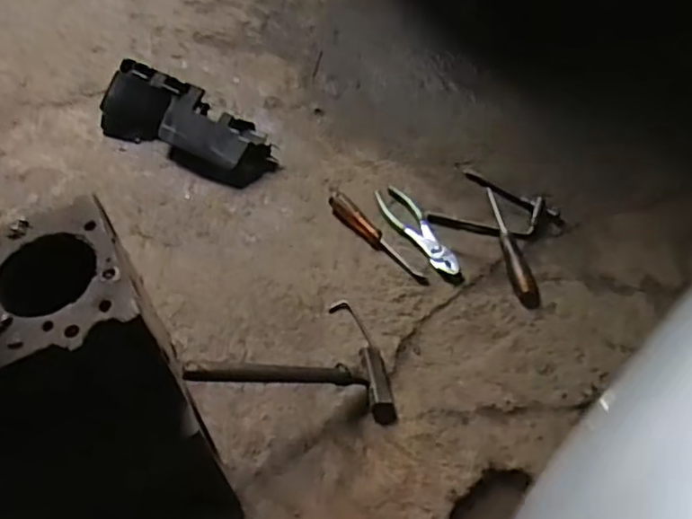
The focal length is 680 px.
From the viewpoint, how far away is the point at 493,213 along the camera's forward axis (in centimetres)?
103.8

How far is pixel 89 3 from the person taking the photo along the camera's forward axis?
1.51 metres

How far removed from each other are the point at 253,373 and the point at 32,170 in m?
0.62

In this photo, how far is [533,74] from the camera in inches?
48.81

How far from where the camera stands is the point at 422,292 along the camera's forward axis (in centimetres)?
97.0

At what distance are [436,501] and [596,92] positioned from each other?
0.76m

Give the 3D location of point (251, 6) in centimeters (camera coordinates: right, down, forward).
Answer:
(-20.7, -55.2, 147.6)

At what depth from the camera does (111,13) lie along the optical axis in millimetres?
1476

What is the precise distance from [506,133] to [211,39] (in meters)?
0.64

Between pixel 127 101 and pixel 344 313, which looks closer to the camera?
pixel 344 313

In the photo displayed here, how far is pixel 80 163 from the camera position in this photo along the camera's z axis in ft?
3.83

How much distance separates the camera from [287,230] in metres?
1.05

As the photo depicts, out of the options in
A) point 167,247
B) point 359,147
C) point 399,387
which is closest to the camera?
point 399,387

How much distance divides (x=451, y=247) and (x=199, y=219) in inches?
15.69

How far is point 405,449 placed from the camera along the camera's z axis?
818 millimetres

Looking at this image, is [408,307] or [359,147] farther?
[359,147]

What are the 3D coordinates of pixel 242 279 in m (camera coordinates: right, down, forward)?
(-0.151, 0.029, 0.984)

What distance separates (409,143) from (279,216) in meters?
0.28

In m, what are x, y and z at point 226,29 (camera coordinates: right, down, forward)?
(-0.251, -0.487, 1.429)

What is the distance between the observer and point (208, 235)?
1.04 meters

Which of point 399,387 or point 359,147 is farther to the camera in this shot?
point 359,147

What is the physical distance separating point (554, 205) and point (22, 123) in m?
0.96

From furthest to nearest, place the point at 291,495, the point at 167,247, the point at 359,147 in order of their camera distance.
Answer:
the point at 359,147
the point at 167,247
the point at 291,495
